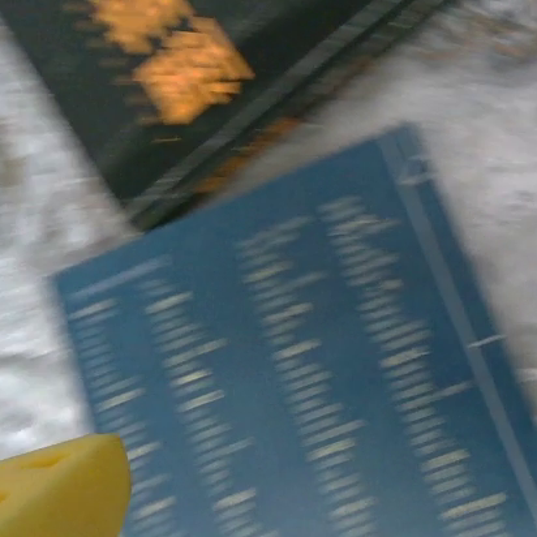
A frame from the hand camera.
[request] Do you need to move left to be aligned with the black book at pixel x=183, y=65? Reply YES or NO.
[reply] YES
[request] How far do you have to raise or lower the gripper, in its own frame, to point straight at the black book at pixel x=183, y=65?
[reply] 5.8 cm up
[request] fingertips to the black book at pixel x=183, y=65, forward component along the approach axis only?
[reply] 10.0 cm
